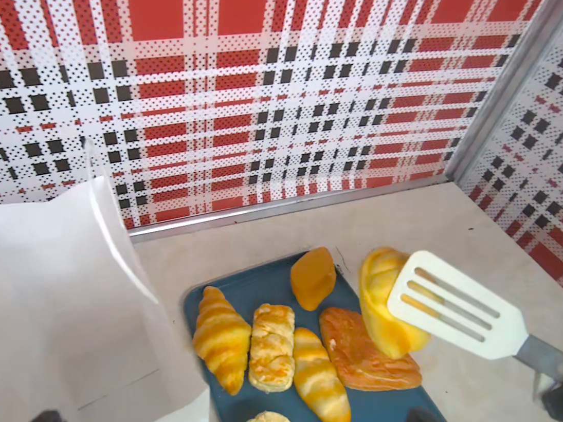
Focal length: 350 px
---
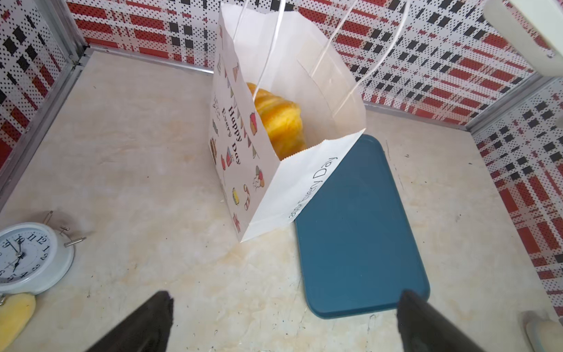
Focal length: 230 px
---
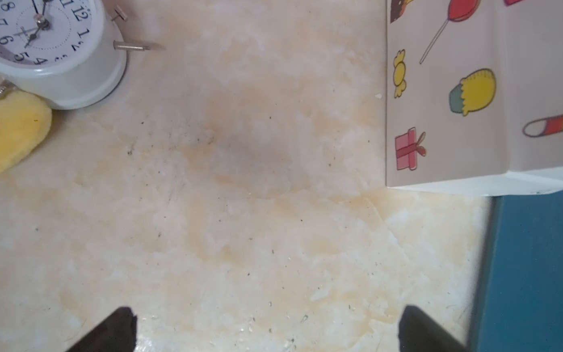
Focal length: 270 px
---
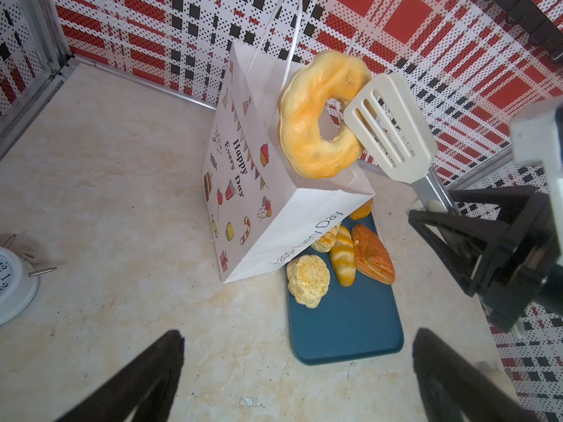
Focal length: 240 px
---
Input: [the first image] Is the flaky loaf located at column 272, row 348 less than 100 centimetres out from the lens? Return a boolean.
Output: true
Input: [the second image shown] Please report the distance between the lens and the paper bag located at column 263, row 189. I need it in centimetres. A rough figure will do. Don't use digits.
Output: twenty-five centimetres
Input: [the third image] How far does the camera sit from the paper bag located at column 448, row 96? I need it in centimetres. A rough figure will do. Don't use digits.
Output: twenty centimetres
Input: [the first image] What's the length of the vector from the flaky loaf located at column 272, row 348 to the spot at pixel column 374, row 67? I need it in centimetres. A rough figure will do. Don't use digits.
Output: forty-seven centimetres
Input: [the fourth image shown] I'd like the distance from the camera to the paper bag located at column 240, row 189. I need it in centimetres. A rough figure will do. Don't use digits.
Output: thirty-two centimetres
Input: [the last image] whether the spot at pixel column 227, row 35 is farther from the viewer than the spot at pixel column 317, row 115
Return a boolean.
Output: true
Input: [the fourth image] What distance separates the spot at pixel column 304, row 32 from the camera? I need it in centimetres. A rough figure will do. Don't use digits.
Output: forty-nine centimetres
